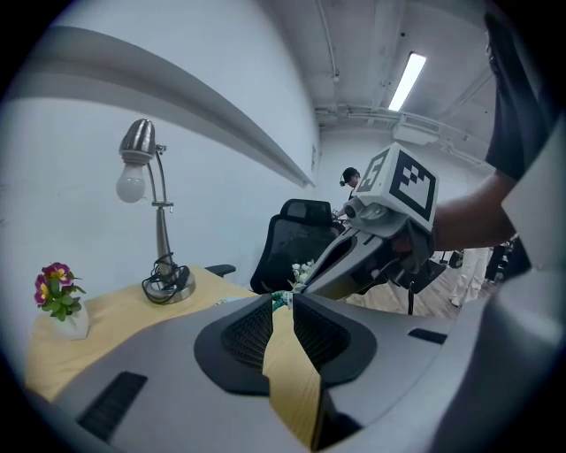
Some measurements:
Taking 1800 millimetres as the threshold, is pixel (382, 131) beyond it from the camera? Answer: yes
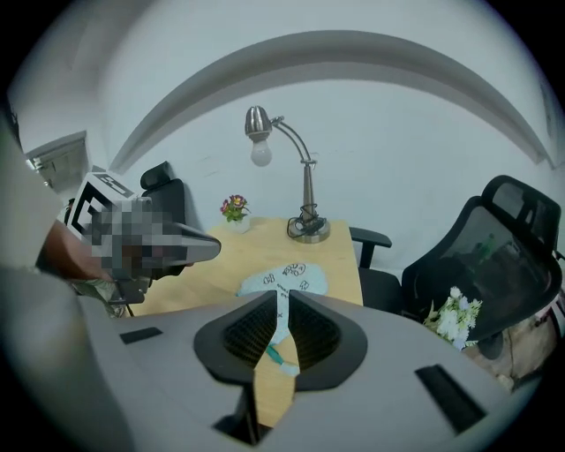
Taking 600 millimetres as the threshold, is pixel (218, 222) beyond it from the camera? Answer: yes
